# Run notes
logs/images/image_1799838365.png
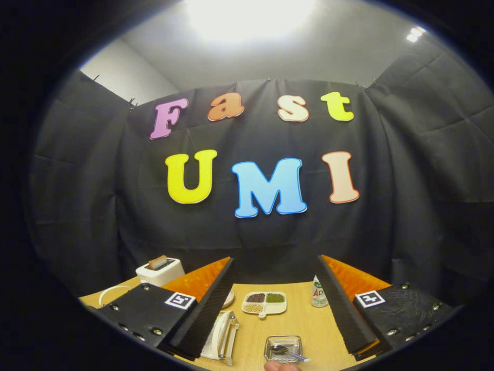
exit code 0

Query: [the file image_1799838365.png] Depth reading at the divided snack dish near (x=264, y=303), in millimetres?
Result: 445 millimetres.
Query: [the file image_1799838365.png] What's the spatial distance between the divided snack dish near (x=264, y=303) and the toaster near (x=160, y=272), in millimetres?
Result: 390 millimetres.
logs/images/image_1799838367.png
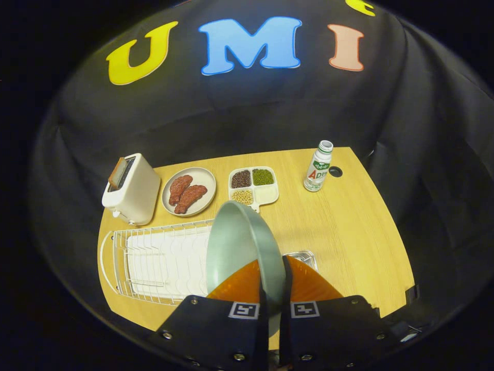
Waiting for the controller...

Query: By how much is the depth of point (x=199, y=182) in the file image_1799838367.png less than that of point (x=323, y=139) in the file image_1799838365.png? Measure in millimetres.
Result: 173 millimetres.
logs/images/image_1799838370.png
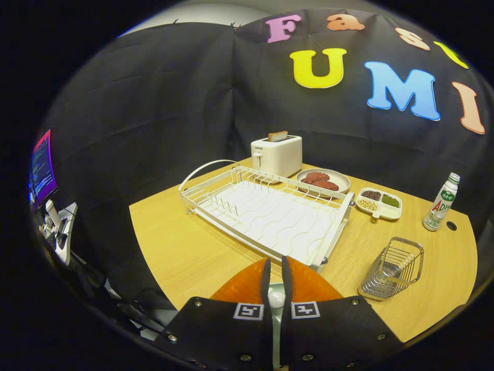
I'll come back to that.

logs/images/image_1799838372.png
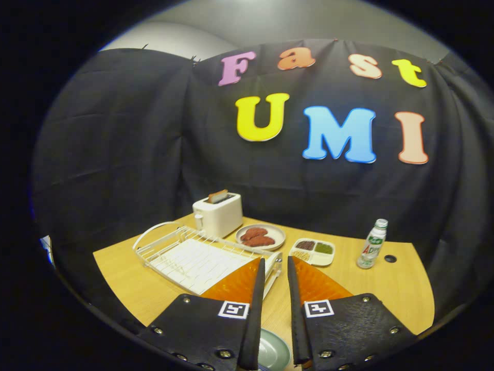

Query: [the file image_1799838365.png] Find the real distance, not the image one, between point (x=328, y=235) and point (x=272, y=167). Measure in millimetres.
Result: 455 millimetres.
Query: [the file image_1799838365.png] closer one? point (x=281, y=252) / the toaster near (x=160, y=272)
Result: The toaster near (x=160, y=272).
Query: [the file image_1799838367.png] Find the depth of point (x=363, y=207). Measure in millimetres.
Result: 444 millimetres.
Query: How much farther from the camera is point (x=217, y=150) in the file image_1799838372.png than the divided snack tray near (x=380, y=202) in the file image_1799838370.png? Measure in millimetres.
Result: 570 millimetres.
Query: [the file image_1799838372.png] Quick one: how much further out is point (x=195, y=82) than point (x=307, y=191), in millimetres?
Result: 173 millimetres.
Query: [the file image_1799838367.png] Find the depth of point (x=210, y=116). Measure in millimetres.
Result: 592 millimetres.
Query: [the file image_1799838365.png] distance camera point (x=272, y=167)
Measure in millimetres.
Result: 768 millimetres.
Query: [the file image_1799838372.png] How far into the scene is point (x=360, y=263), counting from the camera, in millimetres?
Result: 381 millimetres.
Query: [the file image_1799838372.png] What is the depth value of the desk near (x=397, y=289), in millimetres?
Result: 231 millimetres.
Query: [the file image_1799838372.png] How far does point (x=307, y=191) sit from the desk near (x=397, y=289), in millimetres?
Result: 621 millimetres.
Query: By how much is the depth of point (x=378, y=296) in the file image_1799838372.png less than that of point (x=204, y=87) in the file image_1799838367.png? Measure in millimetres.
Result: 240 millimetres.
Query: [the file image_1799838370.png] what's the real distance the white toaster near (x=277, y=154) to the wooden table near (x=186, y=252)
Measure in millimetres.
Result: 423 millimetres.
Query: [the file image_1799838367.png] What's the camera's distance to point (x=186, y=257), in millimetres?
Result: 411 millimetres.
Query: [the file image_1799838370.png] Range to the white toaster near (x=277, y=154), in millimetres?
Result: 538 millimetres.
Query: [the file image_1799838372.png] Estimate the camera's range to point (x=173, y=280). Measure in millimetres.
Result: 357 millimetres.
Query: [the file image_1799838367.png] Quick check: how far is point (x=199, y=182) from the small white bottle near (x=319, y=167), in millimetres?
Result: 395 millimetres.
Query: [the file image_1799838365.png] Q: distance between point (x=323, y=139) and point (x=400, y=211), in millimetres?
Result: 582 millimetres.
